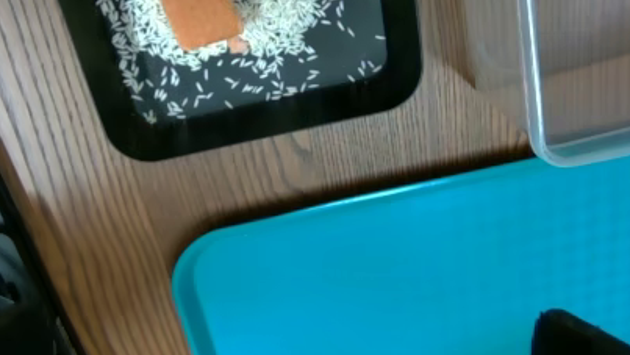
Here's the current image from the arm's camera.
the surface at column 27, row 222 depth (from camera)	13.4 in.
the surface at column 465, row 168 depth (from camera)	14.6 in.
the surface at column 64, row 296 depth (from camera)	14.5 in.
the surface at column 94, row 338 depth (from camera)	15.2 in.
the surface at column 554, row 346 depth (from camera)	3.6 in.
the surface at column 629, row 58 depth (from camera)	13.9 in.
